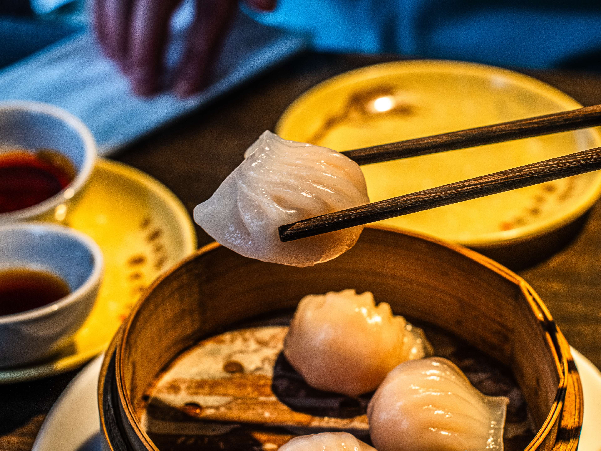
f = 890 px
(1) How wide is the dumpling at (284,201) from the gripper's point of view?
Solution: Something like 52 millimeters.
